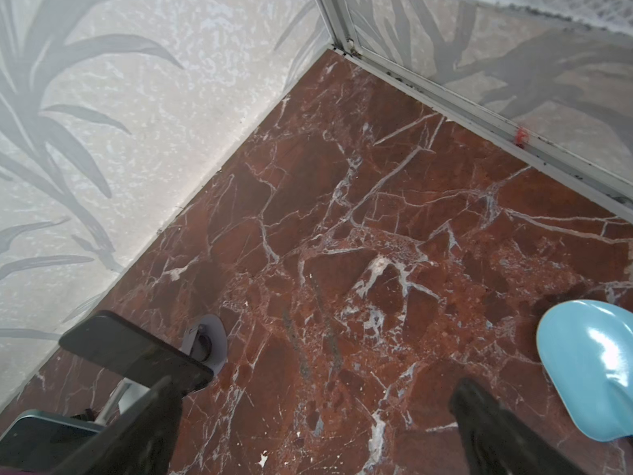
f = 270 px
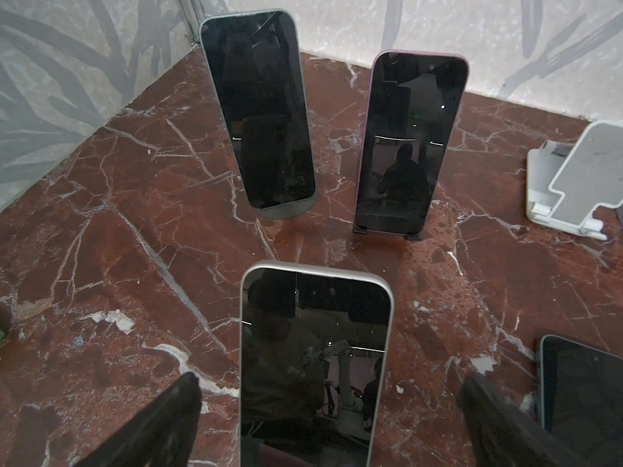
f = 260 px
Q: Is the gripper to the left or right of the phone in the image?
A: Left
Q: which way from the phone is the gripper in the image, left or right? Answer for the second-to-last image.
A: Right
